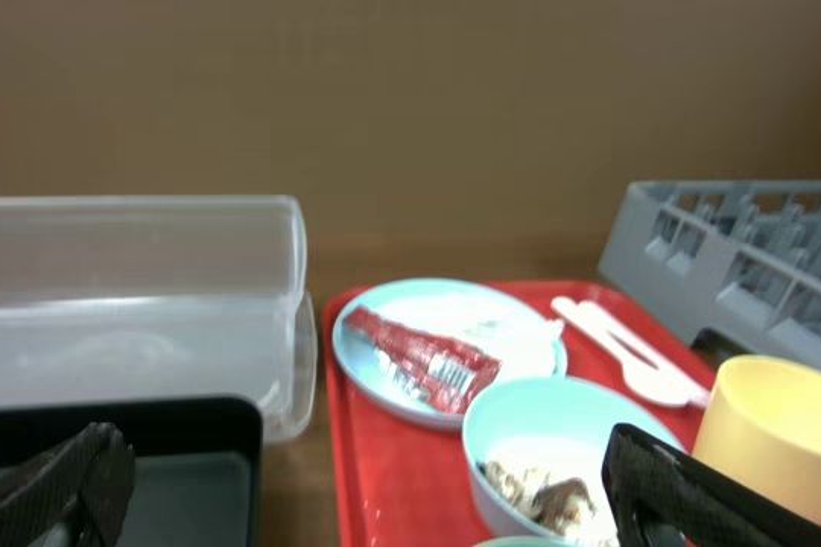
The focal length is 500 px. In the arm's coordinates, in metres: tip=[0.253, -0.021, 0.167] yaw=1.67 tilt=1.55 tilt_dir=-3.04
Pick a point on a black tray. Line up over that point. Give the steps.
Black tray: pixel (193, 438)
Where the gripper would land: below the picture
Offset right in the picture ≈ -0.100 m
Offset up in the picture ≈ 0.154 m
Picture right, in the arm's axes = (cos(yaw), sin(yaw)) = (cos(1.67), sin(1.67)) = (-0.099, 0.995)
Picture up, in the arm's axes = (-sin(yaw), cos(yaw)) = (-0.995, -0.099)
Move = offset right × picture right + offset up × picture up = -0.100 × (-0.099, 0.995) + 0.154 × (-0.995, -0.099) = (-0.143, -0.115) m
New position = tip + move = (0.253, -0.021) + (-0.143, -0.115) = (0.110, -0.136) m
Distance to move = √((-0.143)² + (-0.115)²) = 0.184 m
Lined up to begin with (within 0.02 m)? 0.184 ≥ 0.02, so no
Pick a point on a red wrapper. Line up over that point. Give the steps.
Red wrapper: pixel (450, 369)
Where the gripper would land: below the picture
Offset right in the picture ≈ 0.065 m
Offset up in the picture ≈ 0.214 m
Picture right, in the arm's axes = (cos(yaw), sin(yaw)) = (cos(1.67), sin(1.67)) = (-0.099, 0.995)
Picture up, in the arm's axes = (-sin(yaw), cos(yaw)) = (-0.995, -0.099)
Move = offset right × picture right + offset up × picture up = 0.065 × (-0.099, 0.995) + 0.214 × (-0.995, -0.099) = (-0.219, 0.043) m
New position = tip + move = (0.253, -0.021) + (-0.219, 0.043) = (0.034, 0.022) m
Distance to move = √((-0.219)² + 0.043²) = 0.223 m
Lined up to begin with (within 0.02 m)? 0.223 ≥ 0.02, so no
